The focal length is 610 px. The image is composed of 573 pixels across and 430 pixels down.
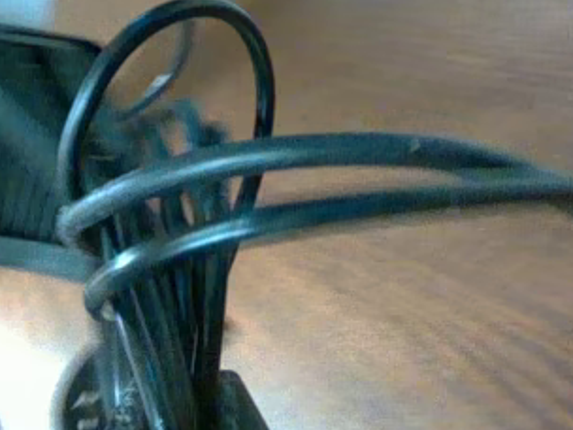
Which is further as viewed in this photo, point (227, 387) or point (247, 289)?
point (247, 289)

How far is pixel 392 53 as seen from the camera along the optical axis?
0.514 metres

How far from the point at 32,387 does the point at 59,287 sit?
4.87 inches

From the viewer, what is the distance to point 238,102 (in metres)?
0.643

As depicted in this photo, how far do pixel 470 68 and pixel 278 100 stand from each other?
20.0 centimetres

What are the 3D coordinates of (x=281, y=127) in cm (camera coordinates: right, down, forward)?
(-0.6, -8.1, 56.3)

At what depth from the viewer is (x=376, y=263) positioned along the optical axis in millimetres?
407

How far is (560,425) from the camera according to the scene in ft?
0.955

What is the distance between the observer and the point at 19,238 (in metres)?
0.160

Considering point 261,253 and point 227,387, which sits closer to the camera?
point 227,387

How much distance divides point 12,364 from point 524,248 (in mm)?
551

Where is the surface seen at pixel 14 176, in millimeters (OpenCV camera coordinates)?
(-74, -10, 158)

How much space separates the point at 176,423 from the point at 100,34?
0.914 meters

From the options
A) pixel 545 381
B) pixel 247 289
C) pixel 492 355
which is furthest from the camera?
pixel 247 289

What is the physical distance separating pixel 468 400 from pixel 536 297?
0.062m

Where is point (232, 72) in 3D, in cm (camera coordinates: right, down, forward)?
(-6.3, -16.4, 69.4)

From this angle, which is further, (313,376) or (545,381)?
(313,376)

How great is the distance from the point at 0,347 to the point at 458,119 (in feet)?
1.884

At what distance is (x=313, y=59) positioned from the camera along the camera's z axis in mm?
594

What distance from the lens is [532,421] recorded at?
30.0 centimetres

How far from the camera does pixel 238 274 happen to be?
487 millimetres

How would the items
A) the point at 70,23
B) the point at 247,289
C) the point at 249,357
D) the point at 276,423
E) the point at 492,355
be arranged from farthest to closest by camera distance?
the point at 70,23
the point at 247,289
the point at 249,357
the point at 276,423
the point at 492,355

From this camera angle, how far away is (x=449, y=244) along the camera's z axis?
1.241 ft
